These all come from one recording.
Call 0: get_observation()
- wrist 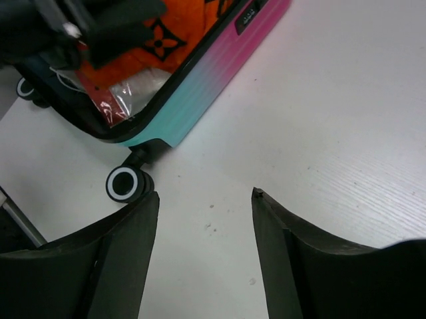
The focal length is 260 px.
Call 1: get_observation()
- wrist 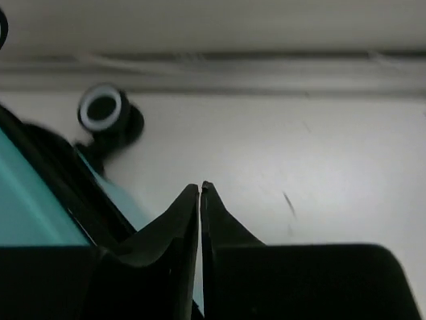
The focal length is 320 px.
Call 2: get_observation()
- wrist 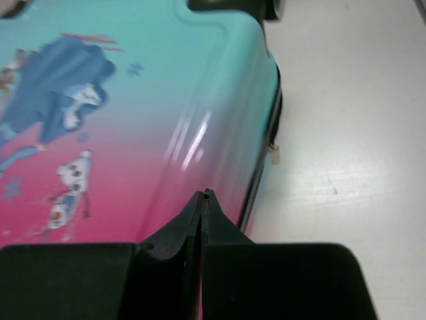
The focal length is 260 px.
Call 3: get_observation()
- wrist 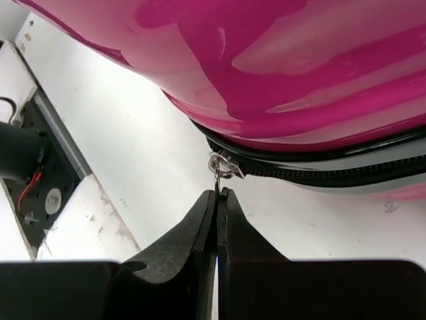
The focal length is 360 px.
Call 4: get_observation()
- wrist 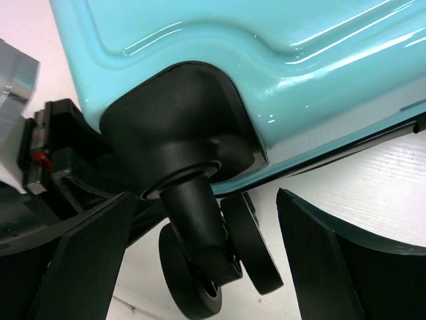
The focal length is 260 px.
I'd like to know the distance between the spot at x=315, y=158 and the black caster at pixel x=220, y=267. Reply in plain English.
Roughly 9.6 centimetres in a straight line.
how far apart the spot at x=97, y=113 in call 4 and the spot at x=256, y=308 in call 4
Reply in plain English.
It comes to 28.3 centimetres.
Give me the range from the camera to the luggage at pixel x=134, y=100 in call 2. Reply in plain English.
Maybe 20.3 centimetres.
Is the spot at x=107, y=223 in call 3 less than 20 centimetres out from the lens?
No.
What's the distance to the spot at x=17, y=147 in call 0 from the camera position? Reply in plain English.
I'd estimate 52.2 centimetres.
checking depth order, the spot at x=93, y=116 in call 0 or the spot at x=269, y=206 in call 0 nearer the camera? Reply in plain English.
The spot at x=269, y=206 in call 0 sits closer.
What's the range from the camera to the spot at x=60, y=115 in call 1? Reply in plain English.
About 38.7 centimetres.
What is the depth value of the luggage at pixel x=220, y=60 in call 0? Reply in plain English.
34.1 centimetres from the camera.
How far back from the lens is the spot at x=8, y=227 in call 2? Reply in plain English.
Around 19.7 centimetres.
